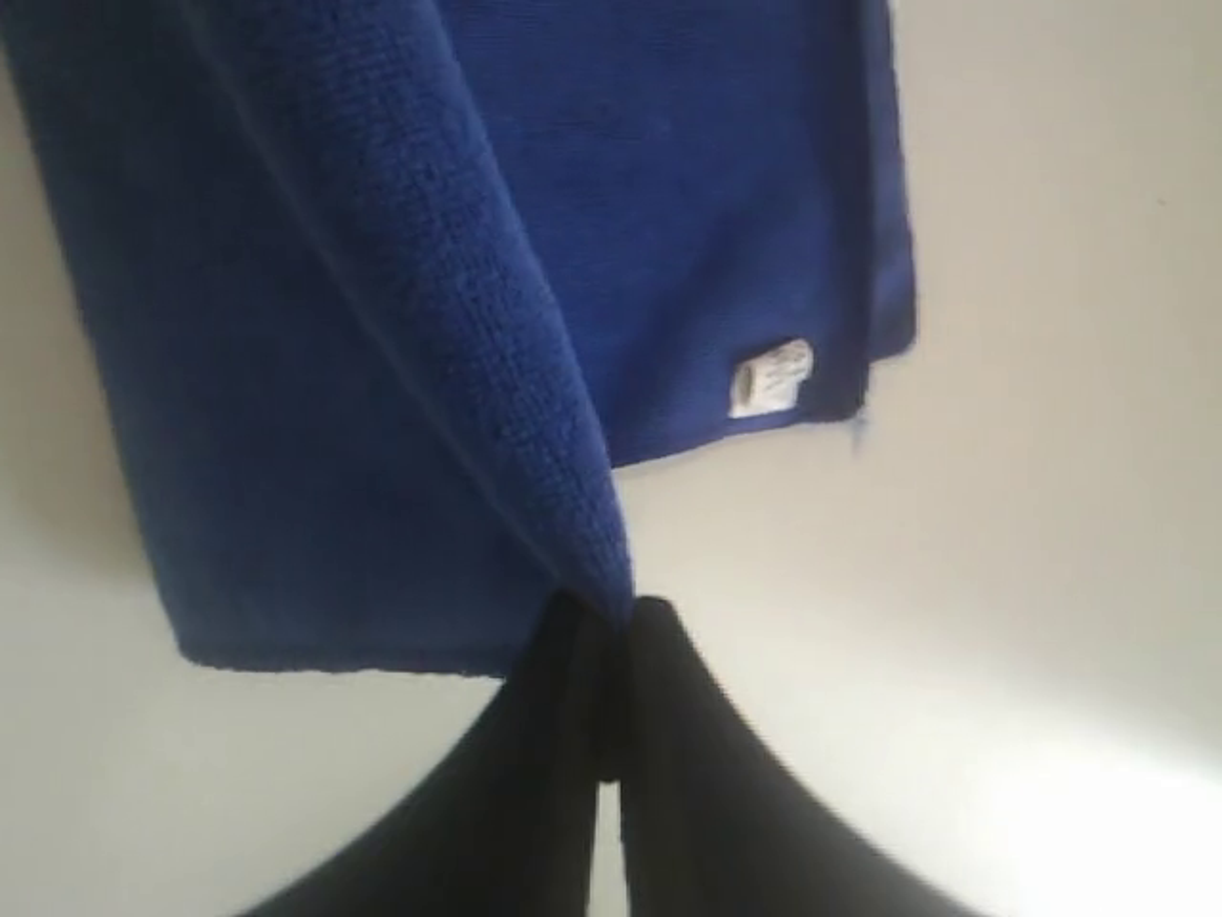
| width of the white tag at (768, 375) | 0.7 inches |
| the white tag at (768, 375) camera range | 10.9 inches |
